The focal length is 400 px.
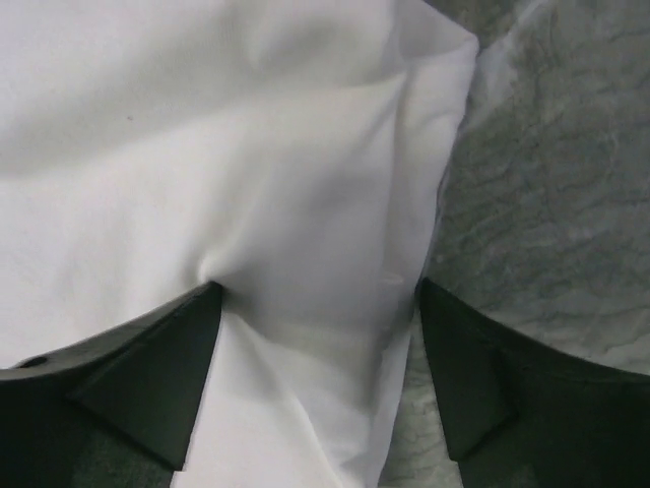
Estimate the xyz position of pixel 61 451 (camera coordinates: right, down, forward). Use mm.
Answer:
(-45, 34, 65)

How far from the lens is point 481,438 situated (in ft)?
0.280

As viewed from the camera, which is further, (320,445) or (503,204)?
(320,445)

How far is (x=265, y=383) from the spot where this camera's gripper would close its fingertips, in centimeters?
4.3

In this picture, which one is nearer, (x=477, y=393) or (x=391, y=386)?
(x=477, y=393)

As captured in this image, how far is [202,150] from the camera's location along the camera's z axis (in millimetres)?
128

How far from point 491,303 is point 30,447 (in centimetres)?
13.6

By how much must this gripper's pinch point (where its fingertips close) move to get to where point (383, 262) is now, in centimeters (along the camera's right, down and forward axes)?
(2.2, -1.1, -1.5)

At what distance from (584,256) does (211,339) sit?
0.130 m

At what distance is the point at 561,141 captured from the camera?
0.121 m

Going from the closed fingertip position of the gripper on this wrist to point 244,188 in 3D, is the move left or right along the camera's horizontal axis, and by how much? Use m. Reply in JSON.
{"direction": "left", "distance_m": 0.023}

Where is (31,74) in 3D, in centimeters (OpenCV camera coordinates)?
(-9.7, -5.4, 12.7)

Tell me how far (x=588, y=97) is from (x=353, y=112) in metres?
0.069

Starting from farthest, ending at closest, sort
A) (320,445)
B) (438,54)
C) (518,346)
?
(320,445)
(438,54)
(518,346)

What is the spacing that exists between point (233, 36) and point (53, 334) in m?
0.142

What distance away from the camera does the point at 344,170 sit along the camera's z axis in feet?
0.397

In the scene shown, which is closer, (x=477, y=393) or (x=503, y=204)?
(x=477, y=393)

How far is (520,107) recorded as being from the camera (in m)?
0.119

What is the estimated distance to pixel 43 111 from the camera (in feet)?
0.426

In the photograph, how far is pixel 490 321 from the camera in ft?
0.335

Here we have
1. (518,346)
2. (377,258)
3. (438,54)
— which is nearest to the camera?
(518,346)

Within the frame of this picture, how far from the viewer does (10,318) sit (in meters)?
0.167

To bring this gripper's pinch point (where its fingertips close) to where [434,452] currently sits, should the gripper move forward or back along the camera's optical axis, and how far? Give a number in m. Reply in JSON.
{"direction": "forward", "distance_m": 0.034}

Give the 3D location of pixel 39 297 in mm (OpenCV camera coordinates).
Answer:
(-118, 22, 159)

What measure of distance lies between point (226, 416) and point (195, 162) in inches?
4.19

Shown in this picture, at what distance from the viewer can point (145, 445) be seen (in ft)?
0.295

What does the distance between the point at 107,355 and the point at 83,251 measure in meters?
0.086
